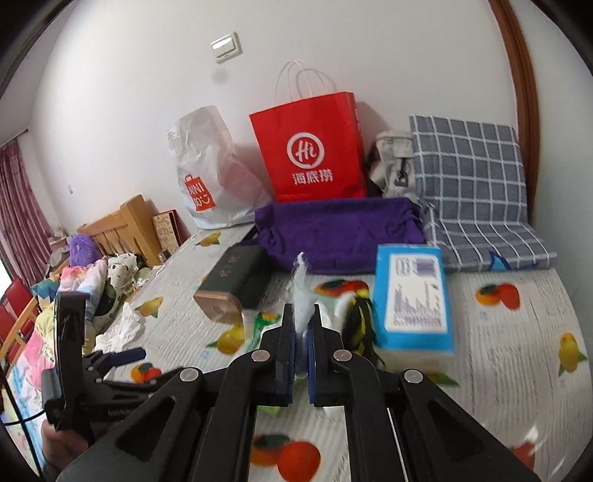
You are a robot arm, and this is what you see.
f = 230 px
<question>Give the depth of the red paper bag relative to the camera. I need it in m. Write "skip" for anything that's not in the picture.</question>
<answer>0.472 m</answer>
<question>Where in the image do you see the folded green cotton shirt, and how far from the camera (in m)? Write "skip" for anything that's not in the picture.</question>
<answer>skip</answer>
<question>Estimate the camera's range to the spot at (148,104). I need it in m.</question>
<answer>0.600 m</answer>
<question>Say the depth of the purple towel. I need it in m. Write "skip" for anything that's not in the picture.</question>
<answer>0.451 m</answer>
<question>Does this frame include the blue tissue pack? (Y/N)</question>
<answer>Y</answer>
<question>Locate a checked cushion and estimate the distance from the camera (m). Write "skip" for anything that's not in the picture.</question>
<answer>(471,193), 0.342 m</answer>
